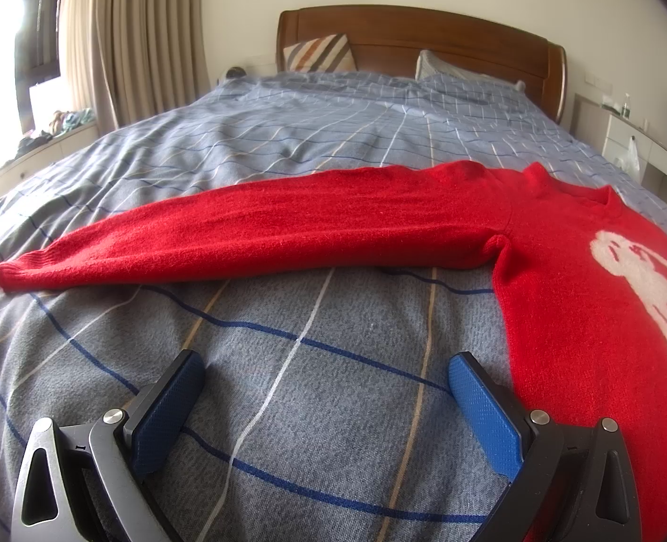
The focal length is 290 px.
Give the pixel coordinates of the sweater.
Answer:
(579,288)

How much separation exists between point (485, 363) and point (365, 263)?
0.218ft

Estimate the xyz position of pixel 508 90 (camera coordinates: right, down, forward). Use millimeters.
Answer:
(883, -897, 1059)

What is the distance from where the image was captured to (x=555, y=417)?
0.213 feet

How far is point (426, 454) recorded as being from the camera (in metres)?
0.067

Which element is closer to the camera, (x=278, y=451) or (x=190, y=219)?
(x=278, y=451)

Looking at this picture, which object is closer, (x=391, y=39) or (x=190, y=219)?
(x=190, y=219)

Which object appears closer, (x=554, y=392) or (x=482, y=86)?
(x=554, y=392)

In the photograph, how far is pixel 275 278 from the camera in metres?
0.123

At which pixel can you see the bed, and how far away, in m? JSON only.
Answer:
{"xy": [281, 336], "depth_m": 0.099}

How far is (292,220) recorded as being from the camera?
0.153 m

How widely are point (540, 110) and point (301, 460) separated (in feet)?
5.356

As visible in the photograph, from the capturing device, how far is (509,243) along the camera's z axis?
5.03 inches

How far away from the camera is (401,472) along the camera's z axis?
6.3 centimetres

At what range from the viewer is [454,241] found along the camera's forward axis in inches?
5.19

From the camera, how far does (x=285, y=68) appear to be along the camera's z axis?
1446 millimetres

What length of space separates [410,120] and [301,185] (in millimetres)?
420

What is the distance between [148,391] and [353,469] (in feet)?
0.204

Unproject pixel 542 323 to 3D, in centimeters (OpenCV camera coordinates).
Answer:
(8.4, 2.1, 9.4)

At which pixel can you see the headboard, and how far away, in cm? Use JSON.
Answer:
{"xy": [423, 29], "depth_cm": 115.8}
